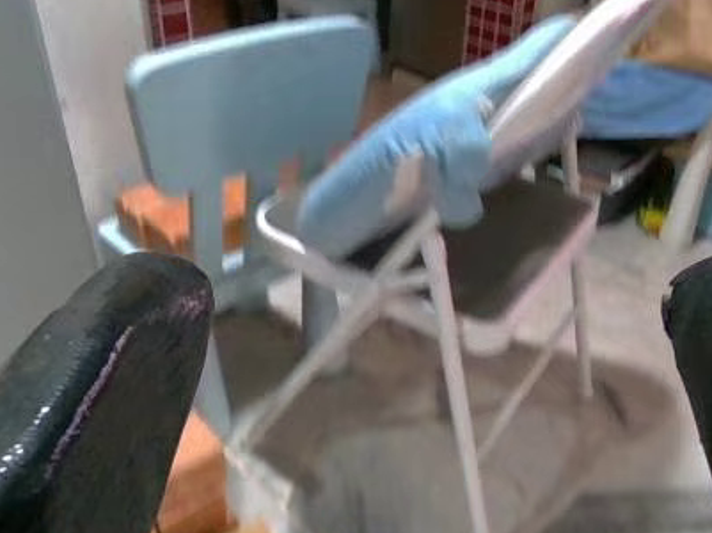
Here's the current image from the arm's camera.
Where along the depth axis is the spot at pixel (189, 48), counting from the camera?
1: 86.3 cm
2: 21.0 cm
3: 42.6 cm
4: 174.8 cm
1
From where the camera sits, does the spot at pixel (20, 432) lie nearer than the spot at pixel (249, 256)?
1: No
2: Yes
2
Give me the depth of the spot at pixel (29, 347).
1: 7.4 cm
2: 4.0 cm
1
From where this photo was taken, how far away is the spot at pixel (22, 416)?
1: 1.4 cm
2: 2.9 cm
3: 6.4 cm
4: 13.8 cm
3
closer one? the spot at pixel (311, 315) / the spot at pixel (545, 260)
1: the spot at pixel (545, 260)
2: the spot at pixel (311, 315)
1
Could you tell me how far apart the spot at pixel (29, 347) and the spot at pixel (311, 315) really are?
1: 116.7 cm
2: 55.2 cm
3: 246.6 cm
1
